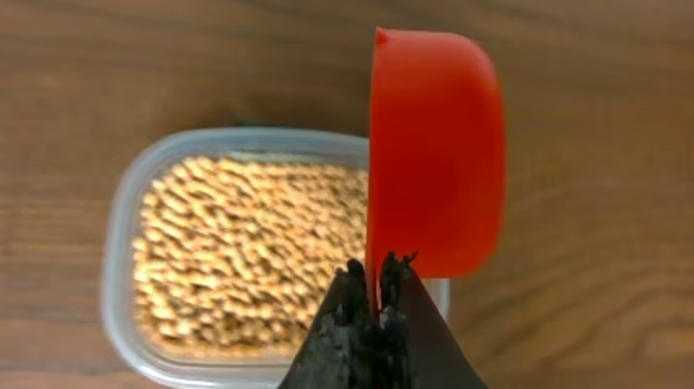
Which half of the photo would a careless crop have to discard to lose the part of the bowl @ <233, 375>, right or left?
Left

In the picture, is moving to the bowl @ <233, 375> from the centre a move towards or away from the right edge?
Away from

